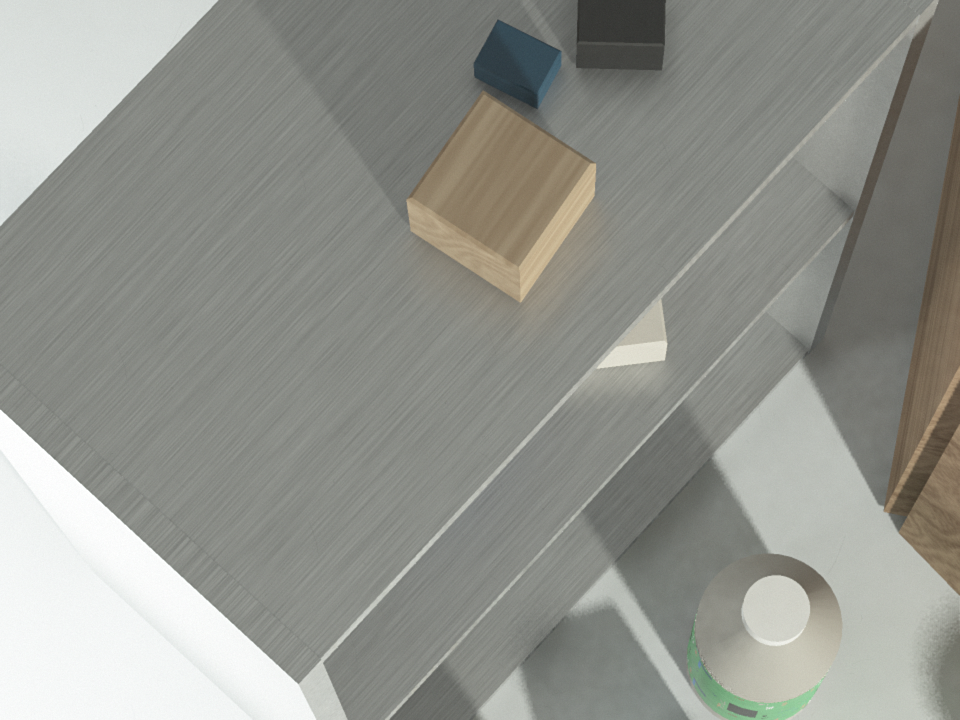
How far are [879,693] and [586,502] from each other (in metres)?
0.326

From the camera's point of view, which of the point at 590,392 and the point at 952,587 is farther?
the point at 952,587

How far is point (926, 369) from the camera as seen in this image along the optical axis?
174.1cm

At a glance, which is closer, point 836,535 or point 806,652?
point 806,652

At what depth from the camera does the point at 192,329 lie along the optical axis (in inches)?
51.60

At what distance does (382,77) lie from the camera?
1329 millimetres

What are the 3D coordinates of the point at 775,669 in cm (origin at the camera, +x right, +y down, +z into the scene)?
(13.4, 14.1, 171.1)

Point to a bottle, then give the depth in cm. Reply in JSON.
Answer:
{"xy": [763, 638], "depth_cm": 167.8}

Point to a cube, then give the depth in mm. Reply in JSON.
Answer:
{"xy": [501, 196], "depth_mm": 1271}

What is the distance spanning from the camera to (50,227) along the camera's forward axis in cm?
131.9

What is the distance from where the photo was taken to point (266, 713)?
1670 mm

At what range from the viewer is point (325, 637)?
1.287 m

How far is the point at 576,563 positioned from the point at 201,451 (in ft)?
1.890

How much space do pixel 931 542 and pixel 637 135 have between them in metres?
0.549

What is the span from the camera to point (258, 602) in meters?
1.290

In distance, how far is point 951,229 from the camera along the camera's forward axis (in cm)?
175.8

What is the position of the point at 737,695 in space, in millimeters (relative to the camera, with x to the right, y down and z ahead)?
(119, 156, 1743)

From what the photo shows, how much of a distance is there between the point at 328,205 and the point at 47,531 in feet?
1.952
